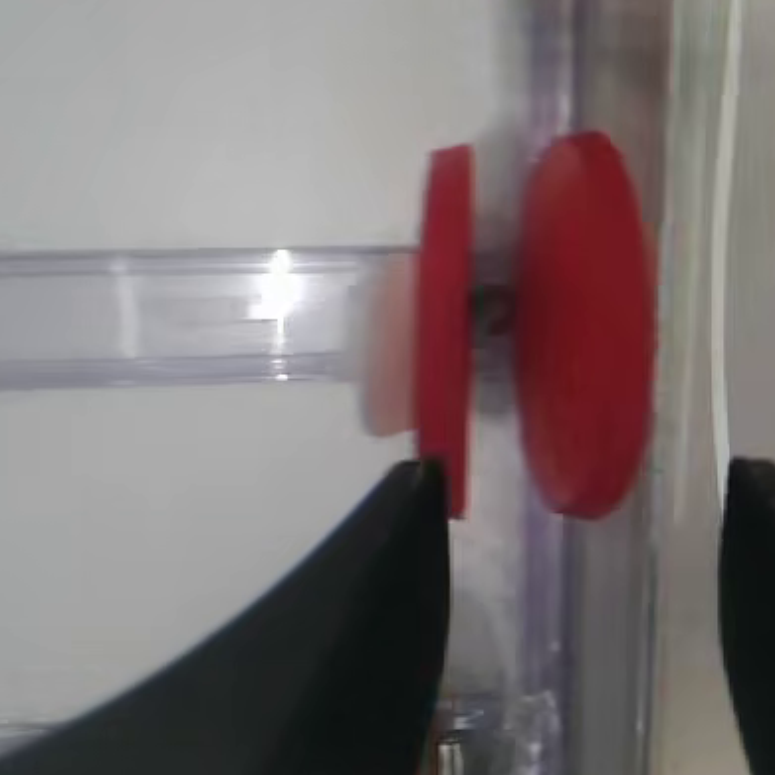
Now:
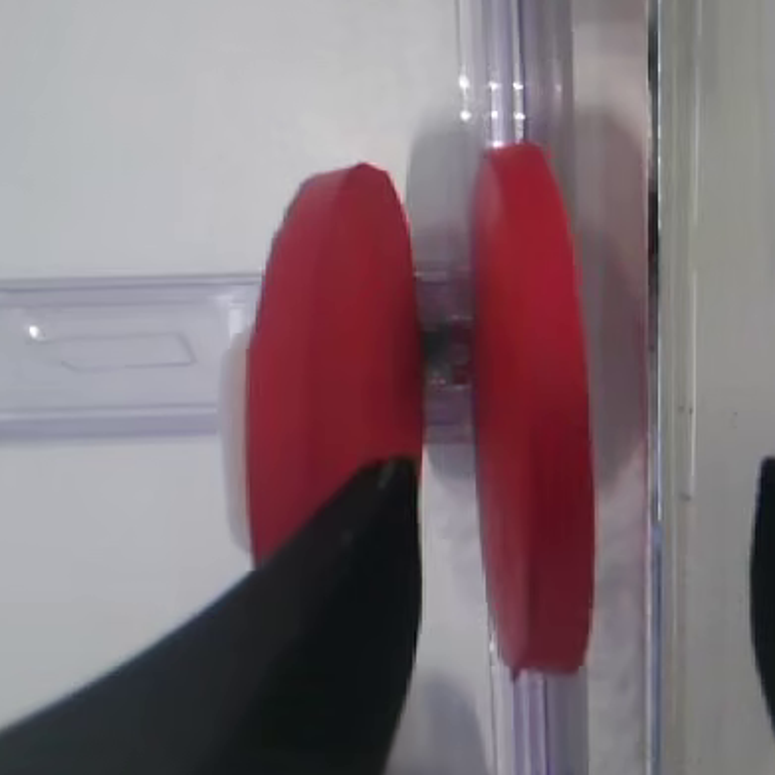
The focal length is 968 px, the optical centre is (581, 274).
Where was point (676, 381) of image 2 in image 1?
[670, 332]
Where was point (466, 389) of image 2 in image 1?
[506, 338]
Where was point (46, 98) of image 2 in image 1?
[178, 99]
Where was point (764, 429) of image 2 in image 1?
[737, 371]
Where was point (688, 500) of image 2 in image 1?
[678, 429]
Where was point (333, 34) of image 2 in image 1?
[413, 56]
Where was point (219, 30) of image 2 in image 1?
[322, 50]
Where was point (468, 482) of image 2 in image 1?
[503, 416]
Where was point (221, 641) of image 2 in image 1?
on the gripper
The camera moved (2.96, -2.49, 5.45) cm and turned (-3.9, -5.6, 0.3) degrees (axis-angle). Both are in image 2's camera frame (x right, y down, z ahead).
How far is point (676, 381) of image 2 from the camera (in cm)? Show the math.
In image 1: (670, 332)
Lens distortion: small
With the camera's turn undone = (670, 332) rotated by (3.9, 5.6, -0.3) degrees = (767, 266)
Parallax in y = 266 - 381 = -115 px
Pixels from centre = 266 - 274 = -8 px
Depth = (focal length * move down - pixels from centre * move ahead) / parallax = (968 * (-2.49) - (-8) * 5.45) / (-115) = (-2410.32 - (-43.6)) / (-115) = -2366.72 / (-115) = 20.6 cm
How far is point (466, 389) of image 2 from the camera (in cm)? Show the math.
In image 1: (506, 338)
Lens distortion: small
With the camera's turn undone = (506, 338) rotated by (3.9, 5.6, -0.3) degrees = (601, 272)
Parallax in x = 601 - 466 = 135 px
Pixels from centre = 601 - 581 = 20 px
Depth = (focal length * move right - pixels from centre * move ahead) / parallax = (968 * 2.96 - 20 * 5.45) / 135 = (2865.28 - 109) / 135 = 2756.28 / 135 = 20.4 cm
